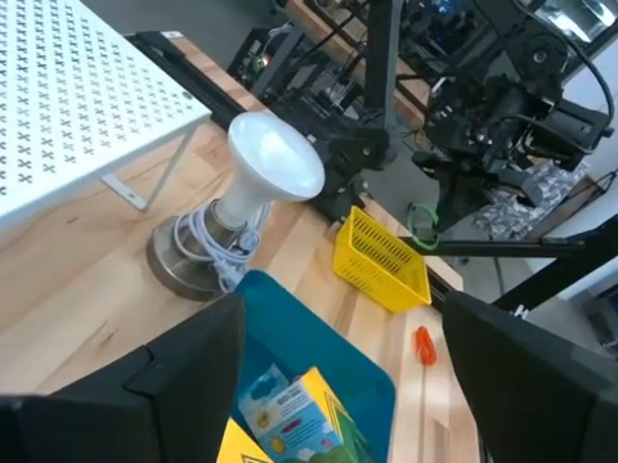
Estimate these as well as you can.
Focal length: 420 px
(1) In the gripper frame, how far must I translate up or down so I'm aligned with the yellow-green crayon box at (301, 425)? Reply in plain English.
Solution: 196 mm down in the tool frame.
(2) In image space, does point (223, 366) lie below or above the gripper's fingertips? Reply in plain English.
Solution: In the image, point (223, 366) is below the gripper's fingertips.
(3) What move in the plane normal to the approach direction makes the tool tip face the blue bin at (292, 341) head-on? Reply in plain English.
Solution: Shift 30 mm left and 189 mm down.
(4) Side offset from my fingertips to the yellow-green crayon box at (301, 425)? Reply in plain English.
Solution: About 18 mm left, I think.
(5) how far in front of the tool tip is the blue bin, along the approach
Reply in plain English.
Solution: The blue bin: 262 mm.
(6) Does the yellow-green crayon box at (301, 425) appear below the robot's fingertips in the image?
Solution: Yep.
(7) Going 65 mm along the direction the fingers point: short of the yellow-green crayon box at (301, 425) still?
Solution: yep
